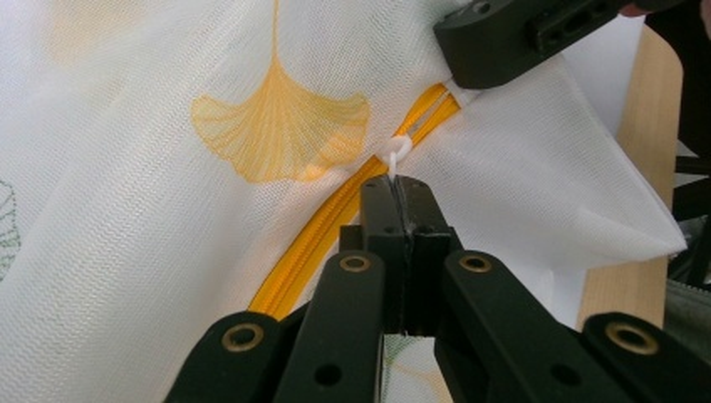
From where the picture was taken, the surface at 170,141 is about 107 millimetres away.
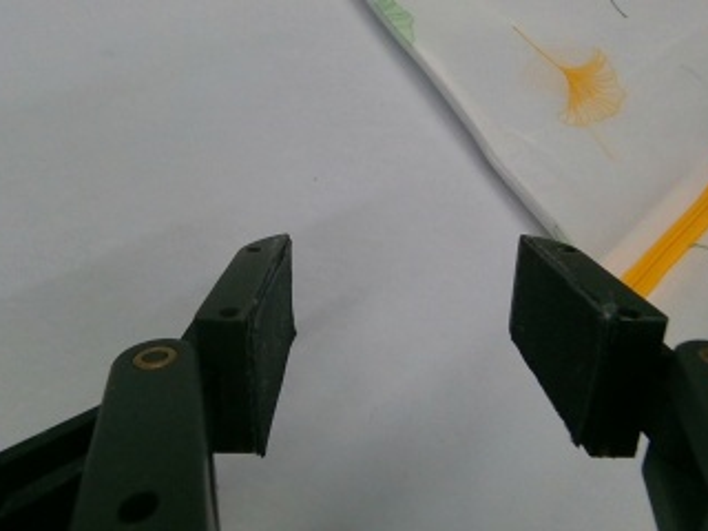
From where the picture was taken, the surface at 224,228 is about 151 millimetres away.
